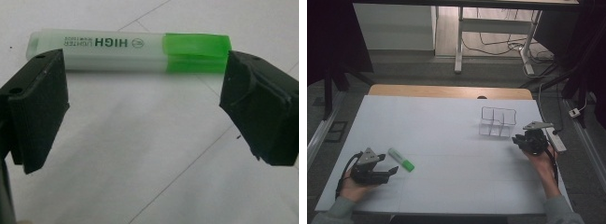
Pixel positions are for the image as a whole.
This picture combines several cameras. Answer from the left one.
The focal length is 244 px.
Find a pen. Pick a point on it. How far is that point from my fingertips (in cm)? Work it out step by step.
Where the fingertips would meet: pixel (139, 79), depth: about 10.8 cm
Pen: pixel (127, 53), depth: about 14.0 cm
Ahead = object depth - fingertip depth = 14.0 - 10.8 = 3.2 cm
Right of the fingertips: about -0.6 cm
Down from the fingertips: about -1.6 cm
Total distance = sqrt(ahead^2 + right^2 + down^2) = sqrt(3.2^2 + (-0.6)^2 + (-1.6)^2) = 3.6 cm
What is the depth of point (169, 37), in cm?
14.6
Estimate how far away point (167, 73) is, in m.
0.150
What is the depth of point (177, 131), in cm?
13.2
